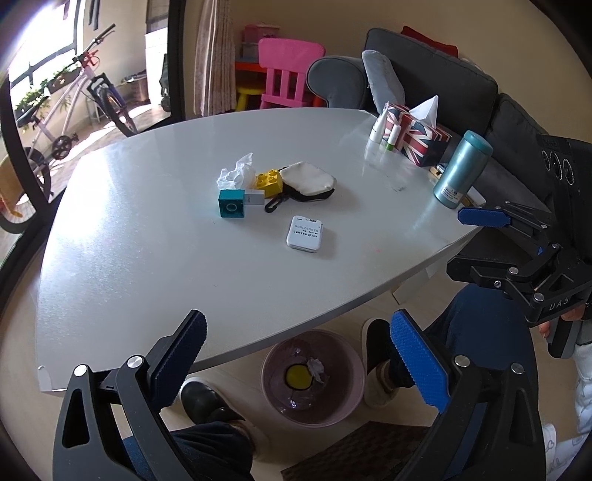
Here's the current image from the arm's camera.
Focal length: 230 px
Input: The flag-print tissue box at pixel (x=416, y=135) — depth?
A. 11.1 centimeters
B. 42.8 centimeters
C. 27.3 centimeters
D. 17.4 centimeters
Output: B.
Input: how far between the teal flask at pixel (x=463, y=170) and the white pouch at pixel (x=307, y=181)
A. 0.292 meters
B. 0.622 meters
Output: A.
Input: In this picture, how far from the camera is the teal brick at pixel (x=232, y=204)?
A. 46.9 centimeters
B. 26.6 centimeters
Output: B.
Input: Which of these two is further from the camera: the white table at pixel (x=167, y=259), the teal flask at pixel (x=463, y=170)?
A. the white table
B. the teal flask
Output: B.
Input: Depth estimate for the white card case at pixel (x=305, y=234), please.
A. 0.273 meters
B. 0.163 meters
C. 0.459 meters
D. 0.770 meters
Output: A.
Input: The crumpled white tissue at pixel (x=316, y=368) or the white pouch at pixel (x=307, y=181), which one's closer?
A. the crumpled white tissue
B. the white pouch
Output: B.
